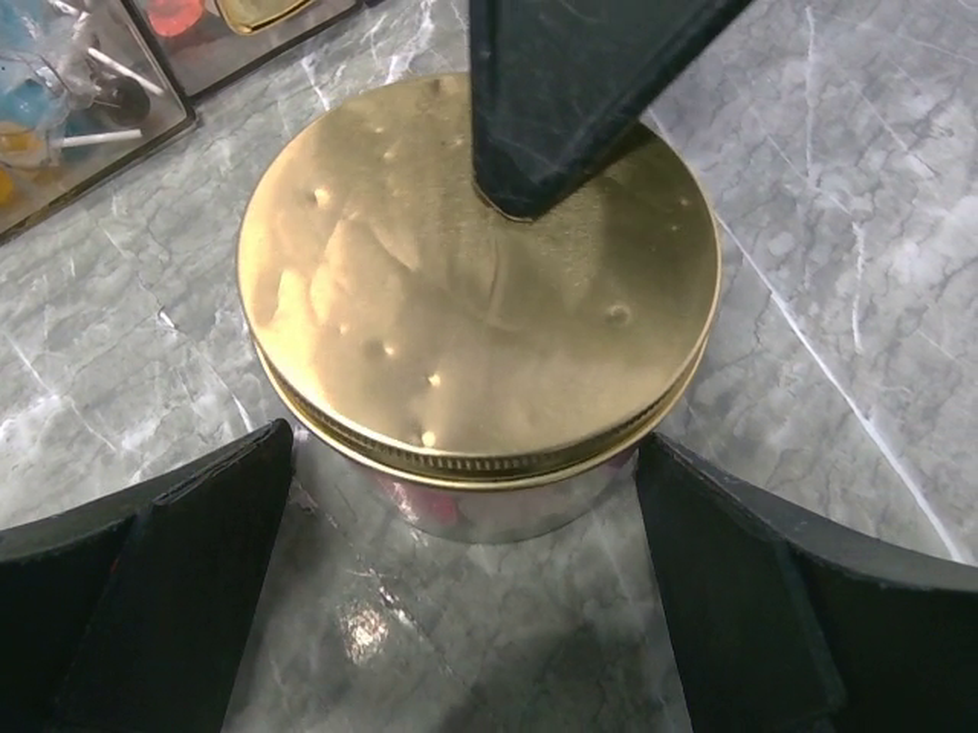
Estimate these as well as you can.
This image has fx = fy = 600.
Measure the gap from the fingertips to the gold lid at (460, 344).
6.2cm
